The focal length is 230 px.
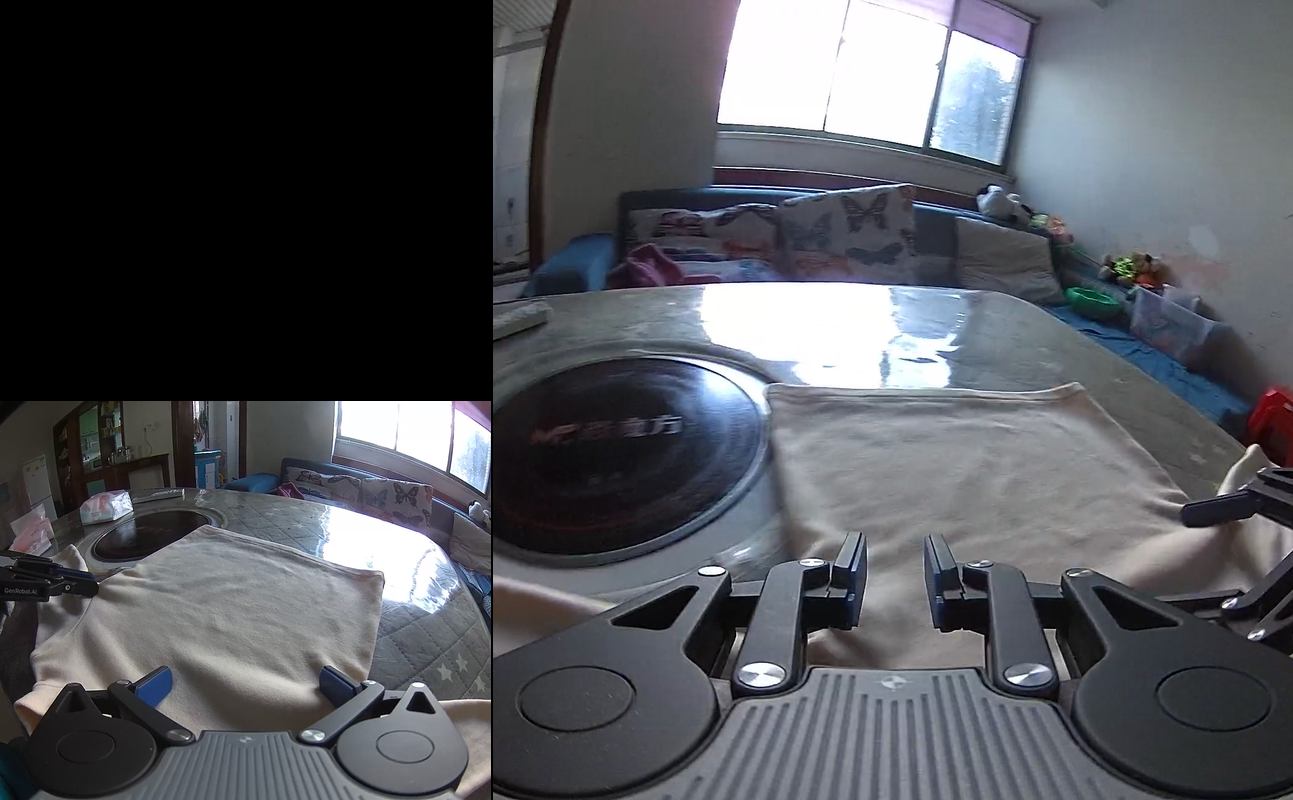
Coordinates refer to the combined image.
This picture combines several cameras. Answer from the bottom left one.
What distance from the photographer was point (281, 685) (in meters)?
0.150

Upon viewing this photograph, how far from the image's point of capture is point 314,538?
13.15 inches

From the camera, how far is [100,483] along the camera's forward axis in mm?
2417

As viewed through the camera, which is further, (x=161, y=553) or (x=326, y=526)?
(x=326, y=526)

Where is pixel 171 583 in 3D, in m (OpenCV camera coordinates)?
(-0.082, -0.034, 0.239)

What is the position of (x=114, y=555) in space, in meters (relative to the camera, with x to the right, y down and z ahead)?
(-0.205, -0.092, 0.303)

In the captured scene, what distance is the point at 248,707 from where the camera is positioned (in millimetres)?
137

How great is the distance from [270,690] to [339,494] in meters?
1.690

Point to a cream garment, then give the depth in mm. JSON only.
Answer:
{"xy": [227, 615], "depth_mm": 203}

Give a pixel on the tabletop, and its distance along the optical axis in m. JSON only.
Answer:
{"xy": [430, 646], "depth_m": 0.172}

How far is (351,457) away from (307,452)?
0.680m

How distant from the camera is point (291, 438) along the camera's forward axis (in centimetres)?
143.3

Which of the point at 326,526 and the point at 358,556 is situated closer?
the point at 358,556

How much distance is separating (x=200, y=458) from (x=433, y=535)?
8.883 ft

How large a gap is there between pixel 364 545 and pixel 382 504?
143.0cm

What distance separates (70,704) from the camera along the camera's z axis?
60mm

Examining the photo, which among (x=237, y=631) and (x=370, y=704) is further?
(x=237, y=631)

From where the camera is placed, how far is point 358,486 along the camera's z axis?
133.6 centimetres

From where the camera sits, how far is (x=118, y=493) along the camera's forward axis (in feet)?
1.375
